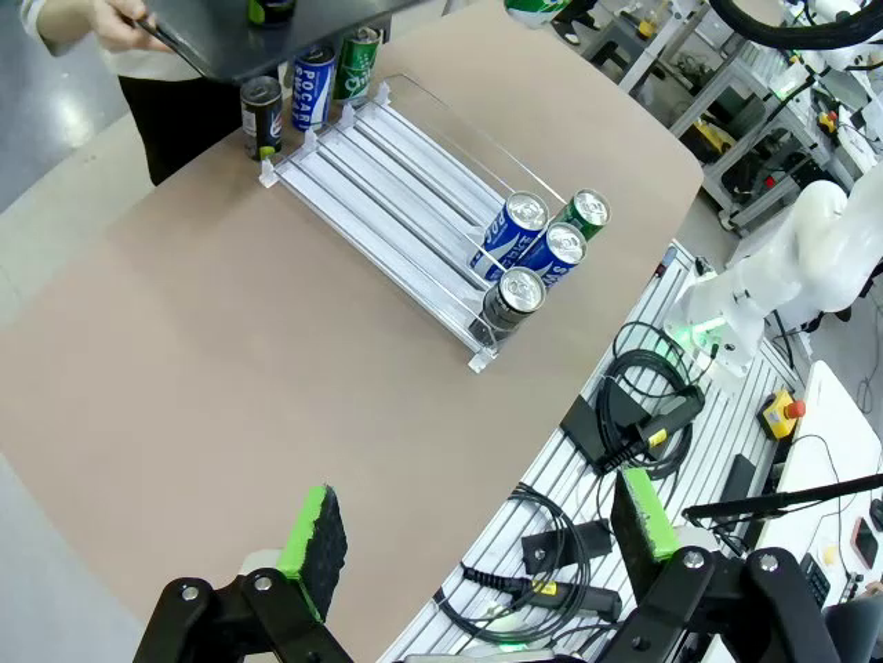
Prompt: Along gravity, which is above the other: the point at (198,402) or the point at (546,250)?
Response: The point at (546,250)

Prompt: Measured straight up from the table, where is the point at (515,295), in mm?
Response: 124 millimeters

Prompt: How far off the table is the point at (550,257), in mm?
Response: 131 millimeters

